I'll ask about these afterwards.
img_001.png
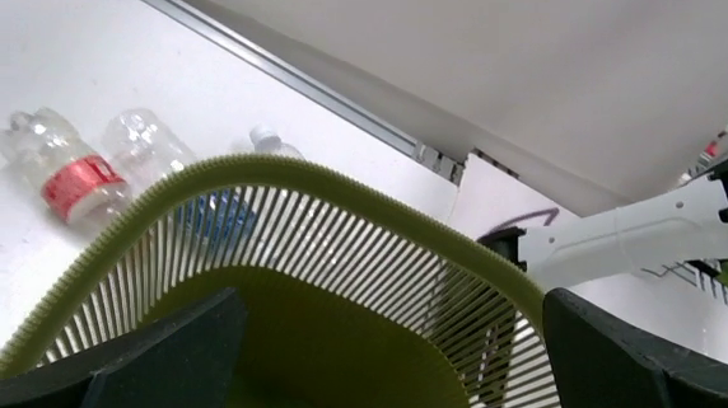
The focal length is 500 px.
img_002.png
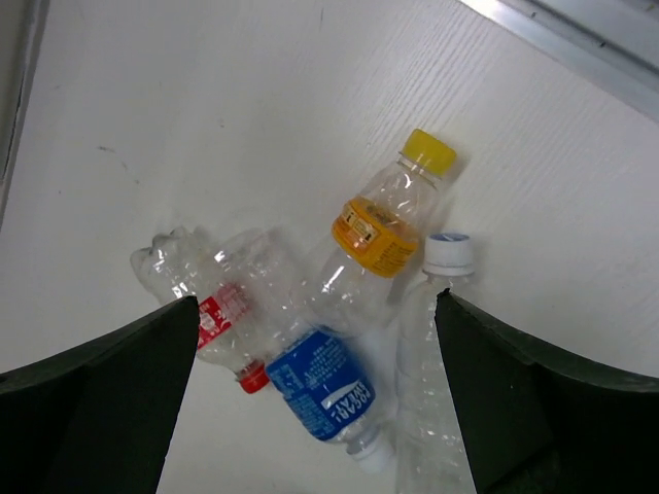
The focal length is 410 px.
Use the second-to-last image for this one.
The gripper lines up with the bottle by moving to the left.
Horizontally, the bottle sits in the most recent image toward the right.
